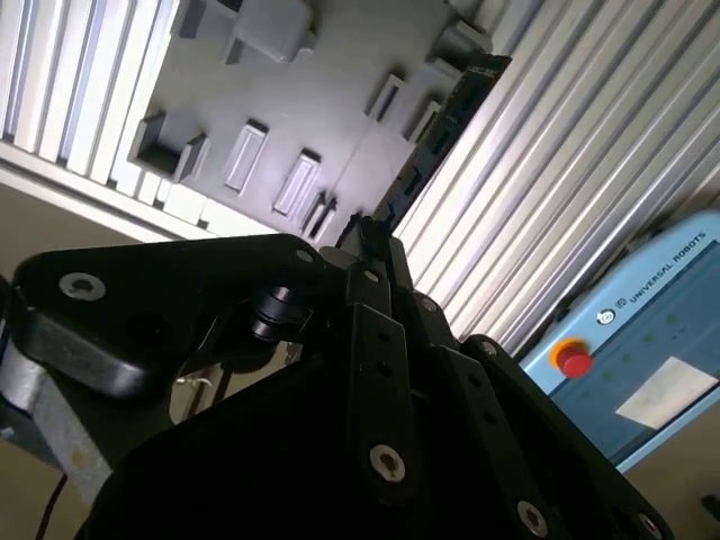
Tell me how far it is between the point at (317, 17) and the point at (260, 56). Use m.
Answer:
0.050m
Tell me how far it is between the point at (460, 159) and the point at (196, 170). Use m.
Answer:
0.218m
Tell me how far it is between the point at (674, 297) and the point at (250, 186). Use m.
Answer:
0.393m
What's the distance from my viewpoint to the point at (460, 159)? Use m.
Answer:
0.374m
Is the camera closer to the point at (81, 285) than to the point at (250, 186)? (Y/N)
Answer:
Y
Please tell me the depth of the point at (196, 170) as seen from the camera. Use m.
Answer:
0.359m
